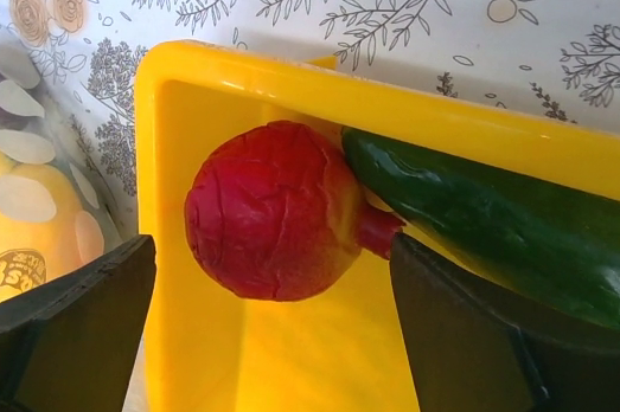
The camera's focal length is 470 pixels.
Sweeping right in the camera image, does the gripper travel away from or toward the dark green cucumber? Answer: toward
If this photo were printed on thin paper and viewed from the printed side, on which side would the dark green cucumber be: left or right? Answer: right
